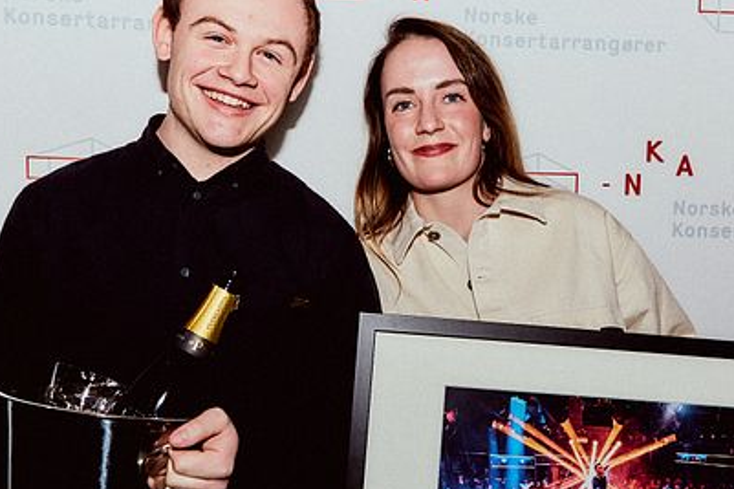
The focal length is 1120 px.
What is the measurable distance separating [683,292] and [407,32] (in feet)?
2.38

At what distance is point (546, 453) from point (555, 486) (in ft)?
0.16

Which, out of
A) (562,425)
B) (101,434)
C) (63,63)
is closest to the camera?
(101,434)

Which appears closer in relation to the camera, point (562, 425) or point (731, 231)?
point (562, 425)

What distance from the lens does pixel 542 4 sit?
2.01 meters

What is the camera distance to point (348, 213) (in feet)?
6.59

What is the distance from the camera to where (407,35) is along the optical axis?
1.80 m

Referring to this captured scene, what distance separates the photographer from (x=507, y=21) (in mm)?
2005

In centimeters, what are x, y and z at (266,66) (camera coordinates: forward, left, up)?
(162, 14, 25)

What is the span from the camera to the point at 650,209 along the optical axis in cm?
205

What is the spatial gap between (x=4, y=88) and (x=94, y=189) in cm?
45

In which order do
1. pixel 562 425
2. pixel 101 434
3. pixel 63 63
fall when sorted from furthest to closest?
pixel 63 63 → pixel 562 425 → pixel 101 434

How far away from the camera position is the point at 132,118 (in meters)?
1.96

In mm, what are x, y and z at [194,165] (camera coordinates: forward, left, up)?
(1655, 251, 115)

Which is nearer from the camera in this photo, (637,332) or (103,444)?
(103,444)

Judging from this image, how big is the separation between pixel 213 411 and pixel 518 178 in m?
0.70

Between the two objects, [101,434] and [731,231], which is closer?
[101,434]

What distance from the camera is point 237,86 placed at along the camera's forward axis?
5.24 ft

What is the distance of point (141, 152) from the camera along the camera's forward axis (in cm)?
164

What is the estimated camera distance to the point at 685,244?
206cm

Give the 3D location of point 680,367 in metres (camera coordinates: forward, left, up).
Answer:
(1.56, -0.44, -0.17)

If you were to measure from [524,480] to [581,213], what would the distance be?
0.46 meters

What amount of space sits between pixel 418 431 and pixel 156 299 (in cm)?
40
